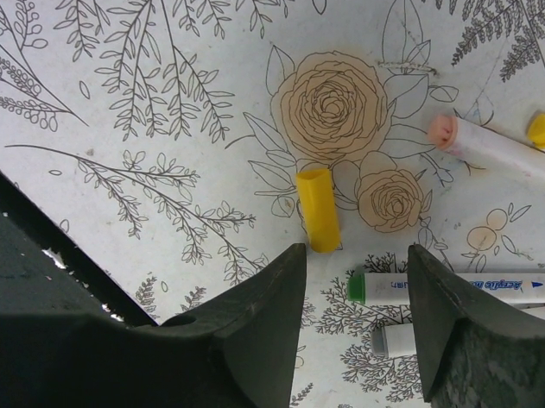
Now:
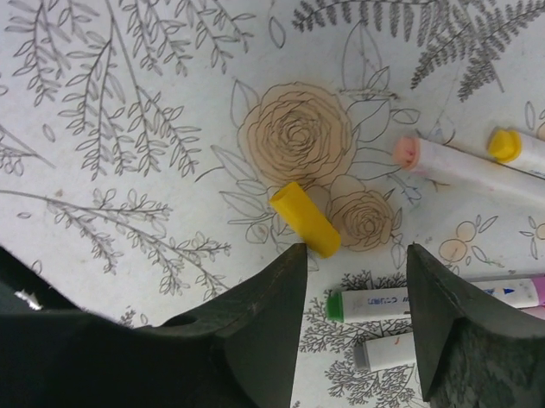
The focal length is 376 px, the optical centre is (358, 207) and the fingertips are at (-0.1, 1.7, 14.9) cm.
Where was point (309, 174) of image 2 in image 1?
[340, 148]
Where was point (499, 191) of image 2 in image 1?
[535, 179]
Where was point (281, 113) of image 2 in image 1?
[316, 83]
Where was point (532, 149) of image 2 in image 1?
out of view
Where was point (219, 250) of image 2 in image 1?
[244, 221]
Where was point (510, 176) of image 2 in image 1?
out of view
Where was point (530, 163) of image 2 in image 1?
out of view
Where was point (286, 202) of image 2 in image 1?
[308, 184]
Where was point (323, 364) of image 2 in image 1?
[339, 347]
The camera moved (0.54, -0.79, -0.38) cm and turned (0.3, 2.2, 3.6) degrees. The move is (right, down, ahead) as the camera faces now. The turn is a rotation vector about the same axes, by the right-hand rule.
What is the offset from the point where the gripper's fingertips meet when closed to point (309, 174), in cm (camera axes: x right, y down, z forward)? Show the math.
Same point in image 1: (340, 148)
Lens distortion: small
Corrected for the turn = (340, 148) rotated by (-0.3, -2.2, -3.6) degrees = (322, 152)
Parallax in y = 152 − 174 = -22 px
Pixels from centre = 152 − 207 = -55 px
Depth = (focal length × move down − pixels from centre × move ahead) / parallax = (376 × (-0.79) − (-55) × (-0.38)) / (-22) = (-297.04 − 20.9) / (-22) = -317.94 / (-22) = 14.5 cm
Right of the camera = (x − centre x) × depth / focal length = (309 − 358) × 14.5 / 376 = -1.9 cm
Down from the camera = (y − centre y) × depth / focal length = (174 − 207) × 14.5 / 376 = -1.3 cm
From the fingertips = (right, down, depth) − fingertips = (-1.9, -1.3, 14.5) − (-0.1, 1.7, 14.9) = (-1.8, -3.0, -0.4) cm
Between the fingers? no
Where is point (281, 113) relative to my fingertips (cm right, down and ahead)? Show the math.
Same point in image 1: (316, 83)
Lens distortion: small
Corrected for the turn = (316, 83) rotated by (-0.3, -2.2, -3.6) degrees = (294, 88)
Parallax in y = 88 − 113 = -25 px
Pixels from centre = 88 − 207 = -119 px
Depth = (focal length × move down − pixels from centre × move ahead) / parallax = (376 × (-0.79) − (-119) × (-0.38)) / (-25) = (-297.04 − 45.22) / (-25) = -342.26 / (-25) = 13.7 cm
Right of the camera = (x − centre x) × depth / focal length = (281 − 358) × 13.7 / 376 = -2.8 cm
Down from the camera = (y − centre y) × depth / focal length = (113 − 207) × 13.7 / 376 = -3.4 cm
From the fingertips = (right, down, depth) − fingertips = (-2.8, -3.4, 13.7) − (-0.1, 1.7, 14.9) = (-2.7, -5.1, -1.2) cm
Between the fingers? no
